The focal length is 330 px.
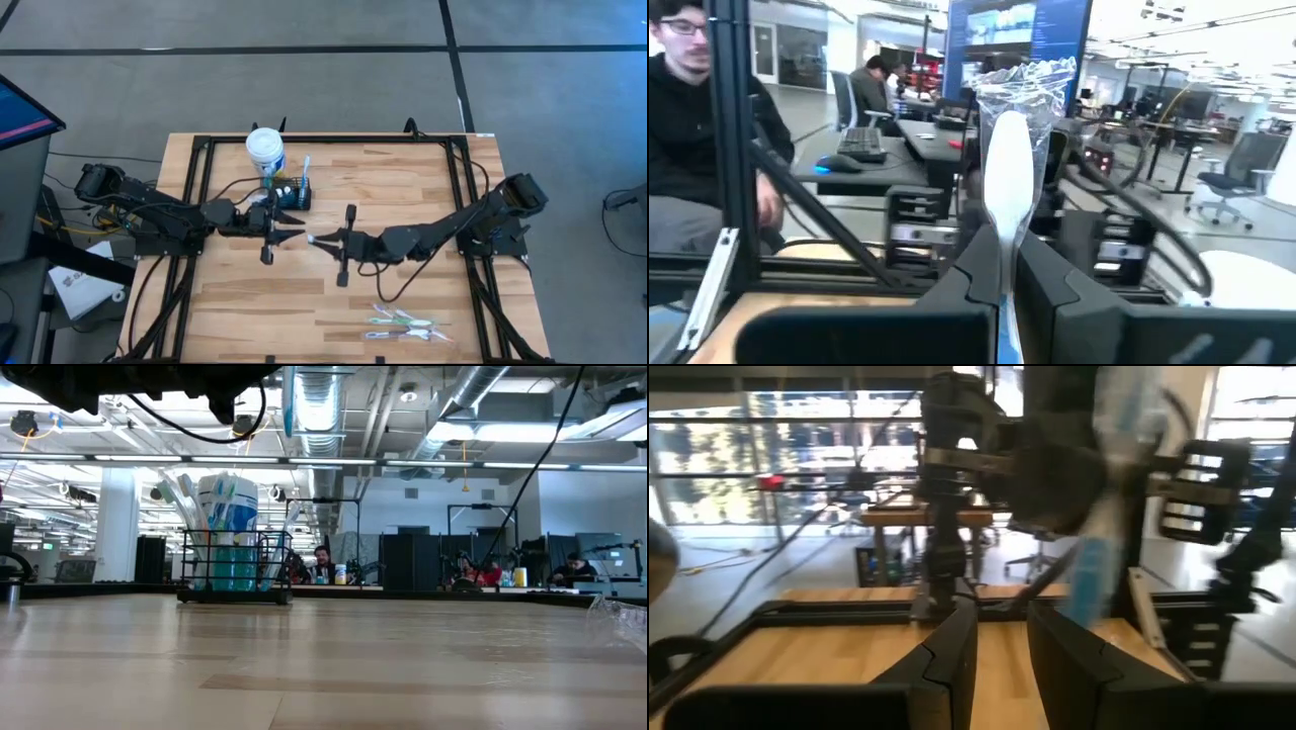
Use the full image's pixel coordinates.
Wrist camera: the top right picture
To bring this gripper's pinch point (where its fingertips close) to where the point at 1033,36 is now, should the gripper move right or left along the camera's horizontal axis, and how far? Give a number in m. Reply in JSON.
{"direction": "right", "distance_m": 0.161}

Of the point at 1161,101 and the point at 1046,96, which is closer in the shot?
the point at 1046,96

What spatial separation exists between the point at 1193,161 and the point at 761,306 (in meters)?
5.56

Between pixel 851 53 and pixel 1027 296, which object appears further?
pixel 851 53

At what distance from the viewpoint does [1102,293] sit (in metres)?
0.06

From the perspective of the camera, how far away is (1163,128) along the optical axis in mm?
4542

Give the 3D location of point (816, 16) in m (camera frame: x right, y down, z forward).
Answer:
(-2.077, -2.225, 4.344)

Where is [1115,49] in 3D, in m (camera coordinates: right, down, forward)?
(2.033, -1.893, 4.598)

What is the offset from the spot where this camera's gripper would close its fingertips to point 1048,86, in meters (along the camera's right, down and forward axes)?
(0.016, -0.051, 0.002)

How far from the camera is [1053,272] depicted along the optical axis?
0.235 ft

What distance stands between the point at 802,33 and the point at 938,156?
4.53 meters

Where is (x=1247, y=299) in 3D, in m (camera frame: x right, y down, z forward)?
(0.256, 0.108, 0.300)

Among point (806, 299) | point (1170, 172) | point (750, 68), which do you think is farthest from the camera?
point (1170, 172)

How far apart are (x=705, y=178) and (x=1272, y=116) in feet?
19.49

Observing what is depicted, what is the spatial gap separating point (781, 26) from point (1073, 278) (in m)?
5.42

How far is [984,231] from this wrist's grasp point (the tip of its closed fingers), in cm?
1.1

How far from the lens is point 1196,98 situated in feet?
13.73

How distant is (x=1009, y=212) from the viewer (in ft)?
0.32

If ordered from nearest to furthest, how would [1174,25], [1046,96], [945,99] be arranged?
[1046,96], [945,99], [1174,25]

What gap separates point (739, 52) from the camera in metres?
0.40

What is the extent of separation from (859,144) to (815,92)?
4.19 m

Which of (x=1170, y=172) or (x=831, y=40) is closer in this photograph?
(x=831, y=40)

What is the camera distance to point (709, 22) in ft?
1.26

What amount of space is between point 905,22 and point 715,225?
4.16 metres

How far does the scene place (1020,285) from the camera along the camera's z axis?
3.25 inches

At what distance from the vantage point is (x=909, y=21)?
435.8cm

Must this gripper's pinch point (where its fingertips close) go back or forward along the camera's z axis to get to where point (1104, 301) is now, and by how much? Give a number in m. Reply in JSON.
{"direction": "back", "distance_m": 0.051}
